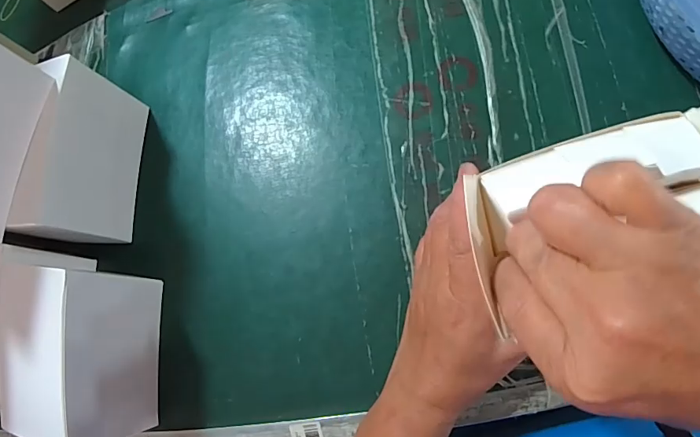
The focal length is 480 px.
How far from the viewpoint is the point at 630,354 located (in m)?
0.117

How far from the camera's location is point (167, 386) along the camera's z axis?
354 millimetres

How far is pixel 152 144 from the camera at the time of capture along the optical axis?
38.7 cm

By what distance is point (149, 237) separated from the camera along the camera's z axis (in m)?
0.374

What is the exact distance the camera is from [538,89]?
33.1 cm

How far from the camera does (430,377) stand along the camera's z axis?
0.881 ft

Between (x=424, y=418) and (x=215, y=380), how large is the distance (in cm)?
16.7

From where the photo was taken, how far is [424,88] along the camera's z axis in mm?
348

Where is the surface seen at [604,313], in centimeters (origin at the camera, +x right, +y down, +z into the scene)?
(7.3, 2.7, 12.3)

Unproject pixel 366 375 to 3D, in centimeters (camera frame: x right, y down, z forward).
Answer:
(0.9, 10.8, 32.2)

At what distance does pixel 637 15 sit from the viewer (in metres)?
0.322

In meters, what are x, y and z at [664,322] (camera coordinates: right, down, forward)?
(0.089, 0.030, 0.114)

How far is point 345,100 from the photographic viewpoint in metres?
0.354
